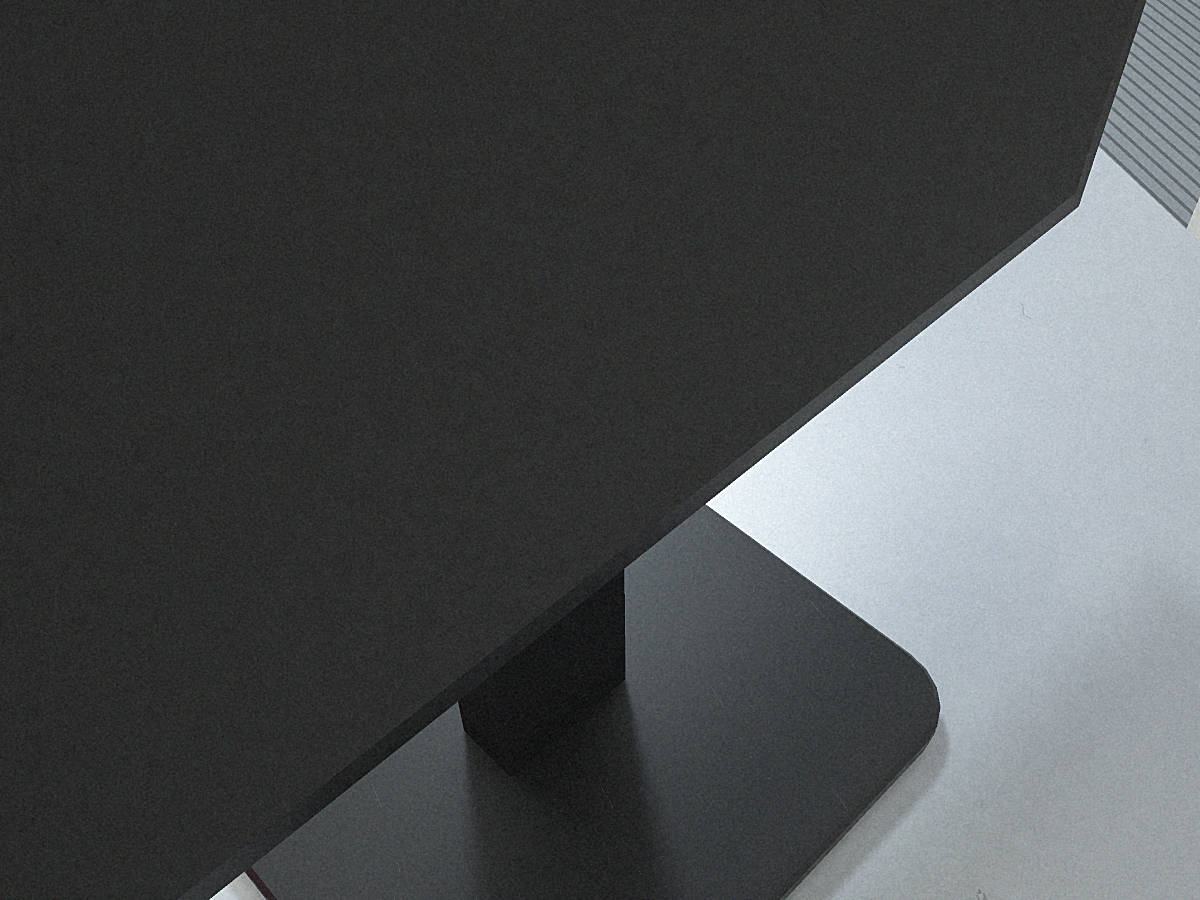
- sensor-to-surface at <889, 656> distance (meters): 0.434
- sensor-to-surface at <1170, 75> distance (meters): 1.943
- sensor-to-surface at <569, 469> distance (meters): 0.306
